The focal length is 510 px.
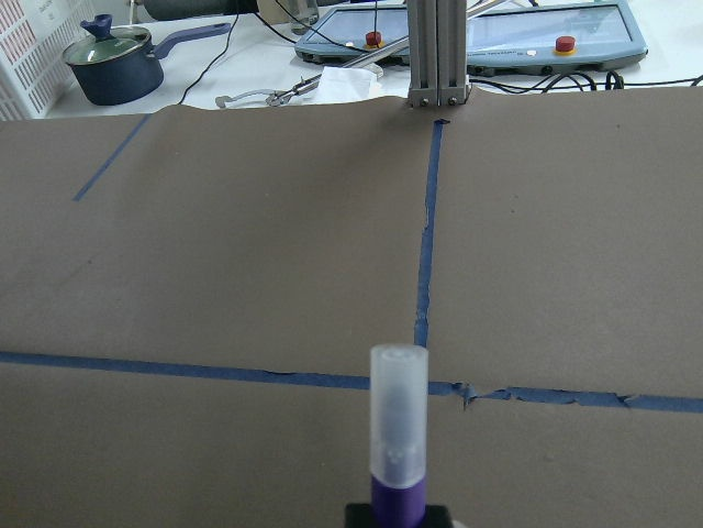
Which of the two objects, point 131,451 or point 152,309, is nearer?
point 131,451

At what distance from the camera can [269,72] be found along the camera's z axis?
1.008 m

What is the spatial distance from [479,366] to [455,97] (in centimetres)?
35.4

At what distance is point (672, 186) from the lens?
1.480 ft

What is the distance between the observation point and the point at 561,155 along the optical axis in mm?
505

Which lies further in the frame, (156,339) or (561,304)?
(156,339)

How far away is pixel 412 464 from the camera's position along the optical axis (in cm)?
13.3

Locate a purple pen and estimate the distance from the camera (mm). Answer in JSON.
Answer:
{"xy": [398, 441], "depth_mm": 134}

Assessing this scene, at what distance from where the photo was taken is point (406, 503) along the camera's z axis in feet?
0.431

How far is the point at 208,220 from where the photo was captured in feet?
1.682

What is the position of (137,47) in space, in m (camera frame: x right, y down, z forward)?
(-0.407, -0.406, 0.961)

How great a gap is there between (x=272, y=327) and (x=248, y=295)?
0.146ft

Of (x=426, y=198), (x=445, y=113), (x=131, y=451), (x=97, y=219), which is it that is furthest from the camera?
(x=445, y=113)

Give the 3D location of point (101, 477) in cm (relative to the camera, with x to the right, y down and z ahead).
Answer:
(-16.3, 14.0, 33.0)

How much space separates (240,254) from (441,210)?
19.0 centimetres

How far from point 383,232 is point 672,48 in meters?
0.706

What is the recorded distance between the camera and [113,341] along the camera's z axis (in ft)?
1.358

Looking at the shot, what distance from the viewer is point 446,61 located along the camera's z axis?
0.560 metres
